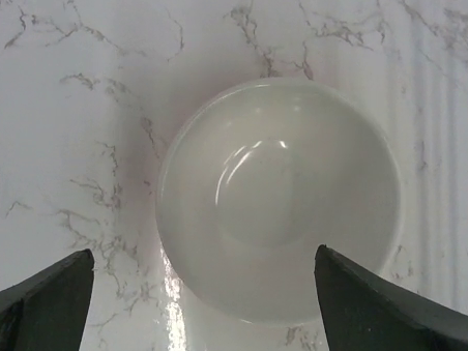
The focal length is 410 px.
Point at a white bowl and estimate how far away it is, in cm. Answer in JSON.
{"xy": [279, 171], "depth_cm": 24.5}
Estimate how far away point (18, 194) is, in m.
0.246
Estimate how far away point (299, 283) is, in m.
0.220
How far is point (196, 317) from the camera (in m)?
0.250
